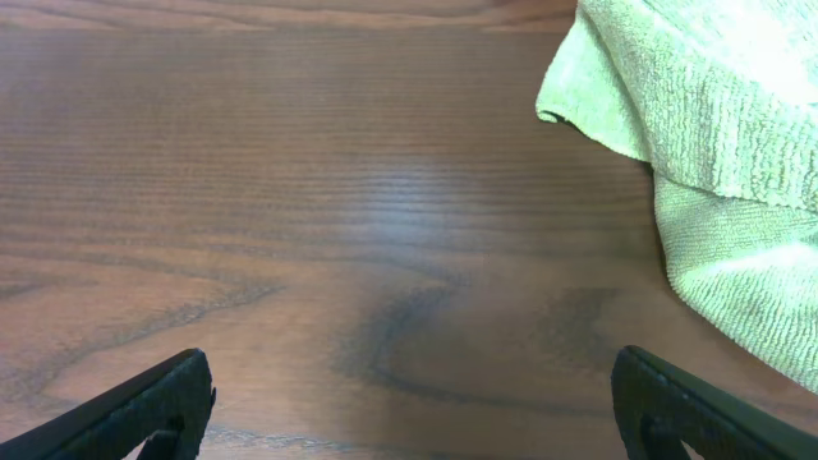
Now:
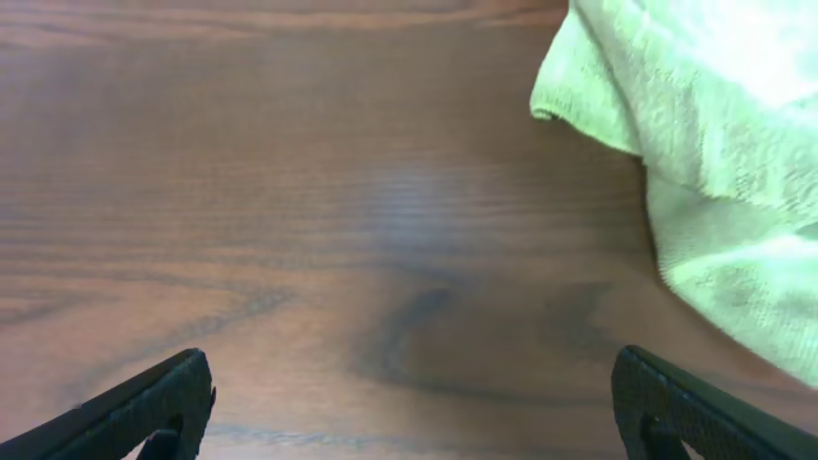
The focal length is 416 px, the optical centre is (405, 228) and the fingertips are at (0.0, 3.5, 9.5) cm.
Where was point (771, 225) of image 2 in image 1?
[788, 227]
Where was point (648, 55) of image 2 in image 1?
[659, 54]
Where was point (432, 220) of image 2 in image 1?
[431, 216]
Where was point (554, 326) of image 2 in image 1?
[555, 331]
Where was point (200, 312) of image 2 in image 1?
[180, 300]
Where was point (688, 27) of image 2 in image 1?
[699, 27]
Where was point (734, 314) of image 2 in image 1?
[746, 324]
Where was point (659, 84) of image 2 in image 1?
[670, 83]
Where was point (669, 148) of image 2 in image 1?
[679, 149]
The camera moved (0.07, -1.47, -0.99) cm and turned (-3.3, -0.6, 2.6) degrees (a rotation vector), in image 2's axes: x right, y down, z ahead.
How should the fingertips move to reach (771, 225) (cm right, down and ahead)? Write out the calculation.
Same point in image 1: (788, 227)
Lens distortion: small
Without the rotation = (788, 227) rotated by (3.3, 0.6, -2.6) degrees = (796, 185)
Shift in y = 185 - 225 = -40 px
Pixels from centre = 185 - 228 = -43 px
Depth = (focal length * move down - pixels from centre * move ahead) / shift = (416 * (-1.47) - (-43) * (-0.99)) / (-40) = (-611.52 - 42.57) / (-40) = -654.09 / (-40) = 16.4 cm
Right of the camera: about 14.6 cm
Down from the camera: about -0.1 cm
From the fingertips = (right, down, depth) - fingertips = (14.6, -0.1, 16.4) - (0.0, 3.5, 9.5) = (14.6, -3.6, 6.9) cm
Is that point where the fingertips would close? no
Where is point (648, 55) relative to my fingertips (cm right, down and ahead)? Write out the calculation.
Same point in image 1: (659, 54)
Lens distortion: small
Without the rotation = (659, 54) rotated by (3.3, 0.6, -2.6) degrees = (663, 12)
Shift in y = 12 - 55 = -43 px
Pixels from centre = 12 - 228 = -216 px
Depth = (focal length * move down - pixels from centre * move ahead) / shift = (416 * (-1.47) - (-216) * (-0.99)) / (-43) = (-611.52 - 213.84) / (-43) = -825.36 / (-43) = 19.2 cm
Right of the camera: about 11.4 cm
Down from the camera: about -8.1 cm
From the fingertips = (right, down, depth) - fingertips = (11.4, -8.1, 19.2) - (0.0, 3.5, 9.5) = (11.4, -11.6, 9.7) cm
Is that point where the fingertips would close? no
